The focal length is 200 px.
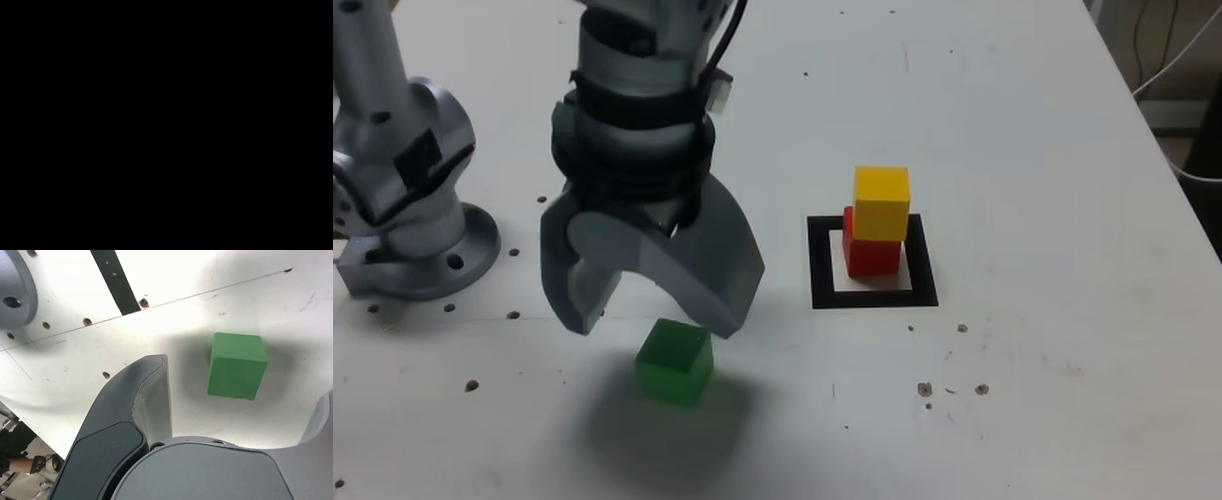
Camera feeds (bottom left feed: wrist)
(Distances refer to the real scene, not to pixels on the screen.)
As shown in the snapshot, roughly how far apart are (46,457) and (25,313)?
116.2 centimetres

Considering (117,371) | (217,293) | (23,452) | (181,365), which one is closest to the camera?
(217,293)

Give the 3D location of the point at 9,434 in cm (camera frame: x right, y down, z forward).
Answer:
(-82.5, 31.1, 106.5)

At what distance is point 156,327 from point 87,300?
0.225ft

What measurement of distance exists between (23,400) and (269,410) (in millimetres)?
352

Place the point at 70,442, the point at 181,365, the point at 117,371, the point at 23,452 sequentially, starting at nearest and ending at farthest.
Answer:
the point at 181,365, the point at 117,371, the point at 70,442, the point at 23,452

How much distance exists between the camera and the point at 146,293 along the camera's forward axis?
172 mm

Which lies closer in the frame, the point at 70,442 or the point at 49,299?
the point at 49,299

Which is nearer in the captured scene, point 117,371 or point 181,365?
point 181,365

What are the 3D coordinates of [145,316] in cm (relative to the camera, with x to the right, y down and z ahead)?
(-1.8, -5.3, 18.6)

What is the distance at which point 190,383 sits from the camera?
0.22 metres

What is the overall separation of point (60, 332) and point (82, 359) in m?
0.04

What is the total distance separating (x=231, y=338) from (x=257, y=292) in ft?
0.13

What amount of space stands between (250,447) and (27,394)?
1.084ft

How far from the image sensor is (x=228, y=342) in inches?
6.53

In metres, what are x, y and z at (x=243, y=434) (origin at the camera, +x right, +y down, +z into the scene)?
(0.100, 0.075, 0.257)

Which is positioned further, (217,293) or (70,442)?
(70,442)

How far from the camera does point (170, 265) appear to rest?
15.5 cm

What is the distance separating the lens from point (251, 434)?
0.25 metres

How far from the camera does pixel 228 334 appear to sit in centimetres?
17.7

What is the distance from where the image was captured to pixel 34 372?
0.878ft

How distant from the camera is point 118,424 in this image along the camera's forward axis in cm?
7.6

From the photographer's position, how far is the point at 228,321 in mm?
172
